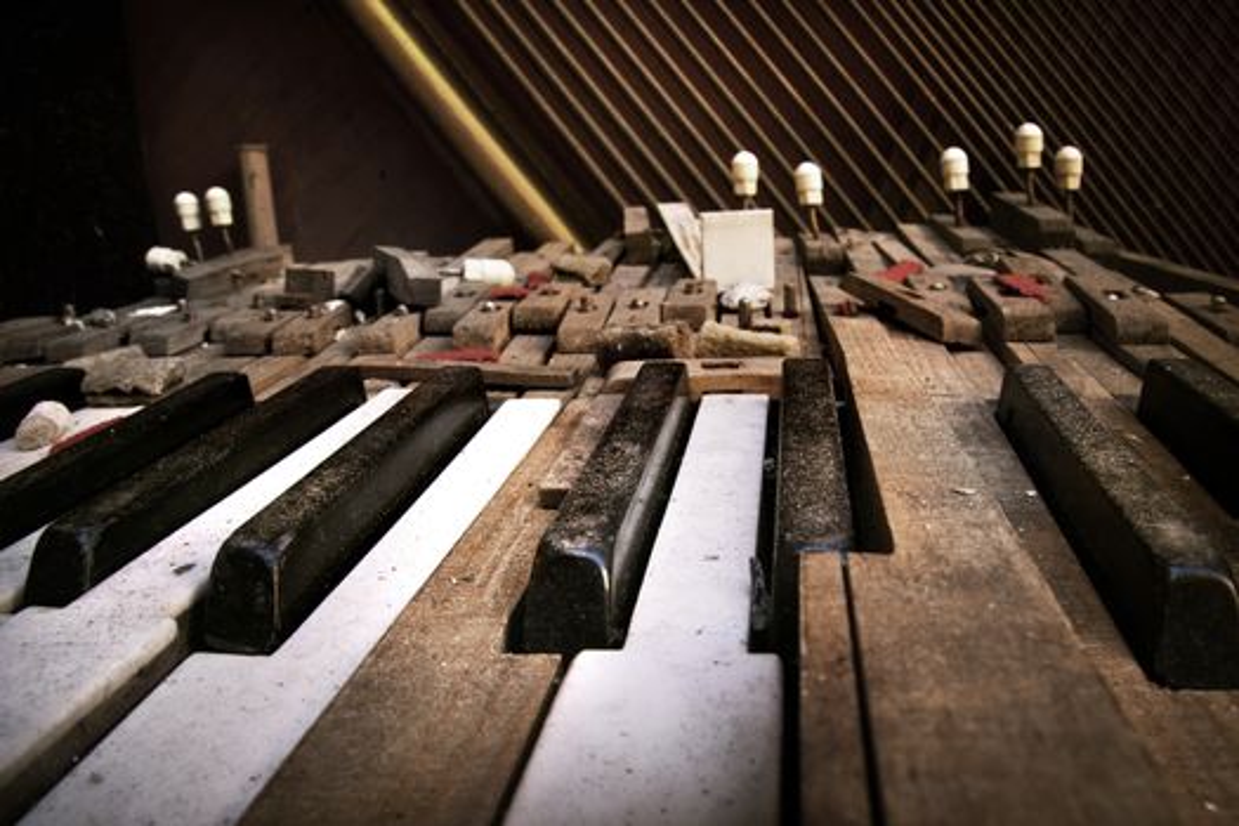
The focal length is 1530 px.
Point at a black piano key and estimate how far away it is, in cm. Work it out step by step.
Pixel: (182, 487)
Endpoints: (27, 586), (359, 374)
Span in the image = sqrt((359 - 27)**2 + (586 - 374)**2) = 394 px
Actual span ~ 5.7 cm
Depth = focal length * actual span / span in the image = 1530 * 5.7 / 394 = 22.1 cm
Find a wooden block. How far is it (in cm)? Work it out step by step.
Pixel: (484, 366)
Endpoints: (350, 364), (577, 378)
Span in the image = sqrt((577 - 350)**2 + (378 - 364)**2) = 227 px
Actual span ~ 4.3 cm
Depth = focal length * actual span / span in the image = 1530 * 4.3 / 227 = 29.0 cm
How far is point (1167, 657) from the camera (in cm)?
17.6
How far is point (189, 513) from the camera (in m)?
0.221
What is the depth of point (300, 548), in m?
0.199
